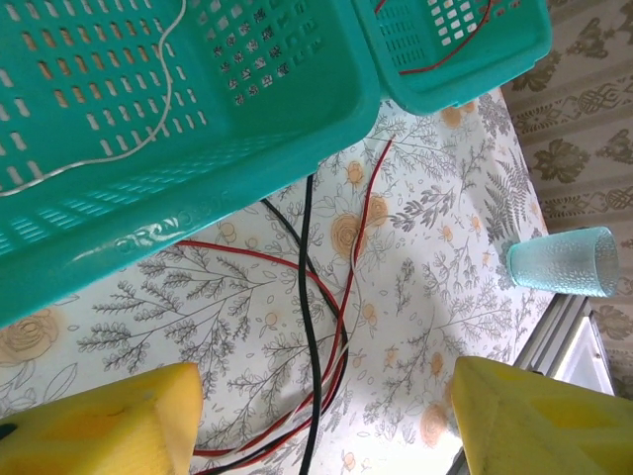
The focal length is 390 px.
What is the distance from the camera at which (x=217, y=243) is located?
0.243 m

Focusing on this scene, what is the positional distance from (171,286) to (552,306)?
53.3cm

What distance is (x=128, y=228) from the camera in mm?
124

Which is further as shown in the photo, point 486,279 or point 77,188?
point 486,279

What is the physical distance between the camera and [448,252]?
15.90 inches

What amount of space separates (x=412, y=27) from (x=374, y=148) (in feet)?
0.503

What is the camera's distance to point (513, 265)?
18.46 inches

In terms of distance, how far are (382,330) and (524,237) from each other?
0.291 m

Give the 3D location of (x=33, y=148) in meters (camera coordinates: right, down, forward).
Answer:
(-0.146, -0.045, 0.194)

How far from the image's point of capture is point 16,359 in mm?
185

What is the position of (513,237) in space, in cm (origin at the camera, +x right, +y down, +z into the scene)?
(24.9, 0.0, 49.2)

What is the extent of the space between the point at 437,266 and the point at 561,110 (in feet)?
1.063

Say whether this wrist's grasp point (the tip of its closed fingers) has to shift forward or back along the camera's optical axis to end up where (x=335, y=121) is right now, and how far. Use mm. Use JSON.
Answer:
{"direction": "forward", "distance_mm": 93}

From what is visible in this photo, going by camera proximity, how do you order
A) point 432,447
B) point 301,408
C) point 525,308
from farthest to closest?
1. point 525,308
2. point 432,447
3. point 301,408

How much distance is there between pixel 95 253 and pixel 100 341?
11.5 centimetres

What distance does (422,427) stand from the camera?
355 mm

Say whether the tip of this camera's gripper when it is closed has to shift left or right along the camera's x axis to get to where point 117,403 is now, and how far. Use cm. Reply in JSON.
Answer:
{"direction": "left", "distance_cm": 4.0}

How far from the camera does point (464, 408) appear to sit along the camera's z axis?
85 mm

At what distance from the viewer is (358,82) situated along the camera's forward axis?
197 mm

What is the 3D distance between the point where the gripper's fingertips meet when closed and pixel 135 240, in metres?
0.077

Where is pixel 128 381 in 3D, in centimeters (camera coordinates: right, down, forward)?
(-4.1, 3.0, 8.1)

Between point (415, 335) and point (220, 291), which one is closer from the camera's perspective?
point (220, 291)

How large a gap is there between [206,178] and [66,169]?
0.109m

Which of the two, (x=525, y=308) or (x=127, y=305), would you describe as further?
(x=525, y=308)

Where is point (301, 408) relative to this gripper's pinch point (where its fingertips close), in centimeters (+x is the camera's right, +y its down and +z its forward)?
(-1.5, 8.6, 17.8)

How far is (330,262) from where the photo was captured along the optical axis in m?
0.308

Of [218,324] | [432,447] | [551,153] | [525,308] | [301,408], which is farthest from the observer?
[551,153]
